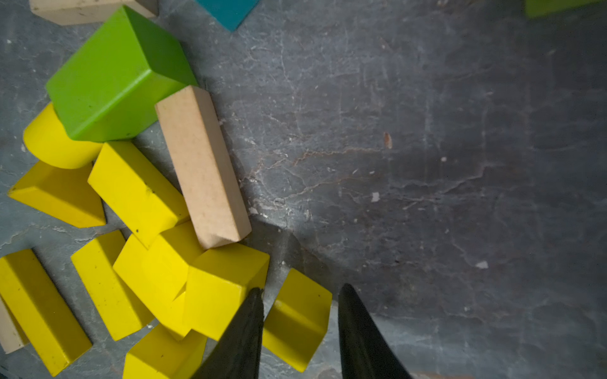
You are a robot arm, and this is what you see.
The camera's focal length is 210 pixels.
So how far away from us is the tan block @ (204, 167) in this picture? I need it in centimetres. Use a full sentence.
The depth of the tan block @ (204, 167) is 10.7 centimetres.
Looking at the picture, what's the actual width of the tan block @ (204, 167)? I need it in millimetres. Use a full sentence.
The tan block @ (204, 167) measures 28 millimetres across.
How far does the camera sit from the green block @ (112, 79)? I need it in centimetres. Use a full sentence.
The distance between the lens and the green block @ (112, 79) is 9.4 centimetres.
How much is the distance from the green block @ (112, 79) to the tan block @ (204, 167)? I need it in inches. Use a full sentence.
The distance from the green block @ (112, 79) to the tan block @ (204, 167) is 2.0 inches.
